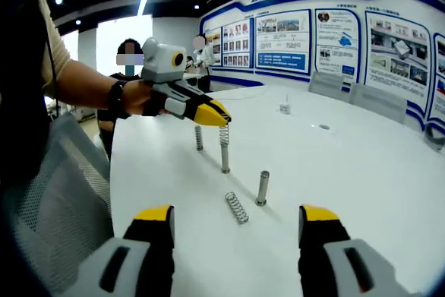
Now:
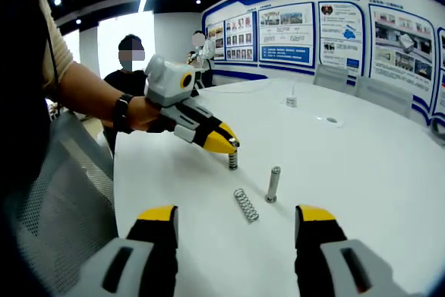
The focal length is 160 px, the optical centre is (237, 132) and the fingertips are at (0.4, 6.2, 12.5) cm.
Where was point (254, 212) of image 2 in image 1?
[244, 214]
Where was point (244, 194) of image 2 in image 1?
[235, 197]
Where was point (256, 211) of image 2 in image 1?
[246, 213]
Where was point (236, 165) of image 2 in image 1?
[228, 168]
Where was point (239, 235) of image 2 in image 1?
[230, 237]
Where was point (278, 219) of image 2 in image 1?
[268, 221]
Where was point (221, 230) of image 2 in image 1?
[213, 231]
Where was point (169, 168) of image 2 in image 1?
[164, 169]
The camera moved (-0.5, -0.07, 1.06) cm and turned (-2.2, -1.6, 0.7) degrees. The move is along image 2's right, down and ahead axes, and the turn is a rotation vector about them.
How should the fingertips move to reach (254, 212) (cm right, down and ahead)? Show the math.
In image 1: (244, 214)
Lens distortion: small
Corrected for the turn = (244, 214) rotated by (2.2, 1.6, -0.7) degrees = (249, 206)
Shift in y = 206 - 212 = -6 px, too small to triangulate
Depth by eye: about 18.5 cm
Right of the camera: about 2.2 cm
Down from the camera: about 10.1 cm
From the fingertips = (right, down, depth) - fingertips = (2.2, 10.1, 18.5) - (0.4, 6.2, 12.5) = (1.8, 3.9, 6.0) cm
Would closing now pinch that exact spot? no
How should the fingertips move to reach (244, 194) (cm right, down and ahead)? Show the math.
In image 1: (235, 197)
Lens distortion: small
Corrected for the turn = (235, 197) rotated by (2.2, 1.6, -0.7) degrees = (240, 190)
Shift in x = 240 - 244 = -4 px, too small to triangulate
Depth by eye: about 21.2 cm
Right of the camera: about 1.0 cm
Down from the camera: about 8.7 cm
From the fingertips = (right, down, depth) - fingertips = (1.0, 8.7, 21.2) - (0.4, 6.2, 12.5) = (0.6, 2.5, 8.7) cm
Would closing now pinch that exact spot? no
